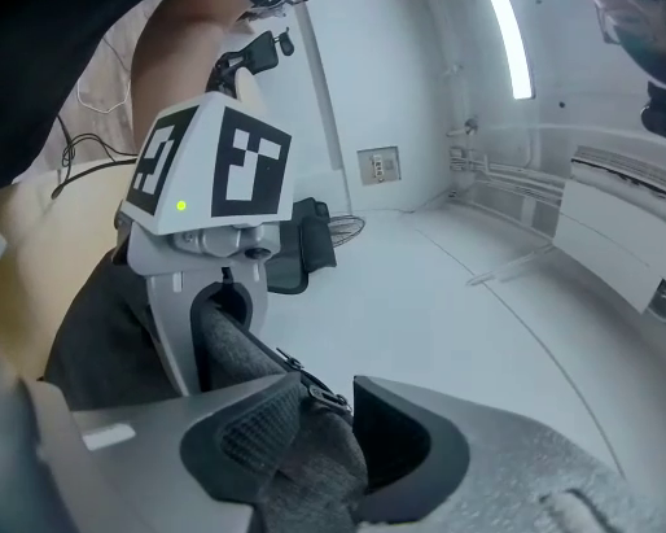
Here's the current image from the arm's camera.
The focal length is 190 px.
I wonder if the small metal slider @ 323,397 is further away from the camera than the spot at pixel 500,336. No
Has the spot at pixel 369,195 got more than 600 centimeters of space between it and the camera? No
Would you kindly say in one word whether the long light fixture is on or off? On
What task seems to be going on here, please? Handling a dark grey zippered fabric item
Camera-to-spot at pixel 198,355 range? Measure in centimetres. 11.7 centimeters
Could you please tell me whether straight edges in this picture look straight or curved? Many straight edges look curved, as if seen through a wide-angle lens.
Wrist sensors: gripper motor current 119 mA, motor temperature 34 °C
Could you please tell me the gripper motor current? The gripper motor current is 119 mA.
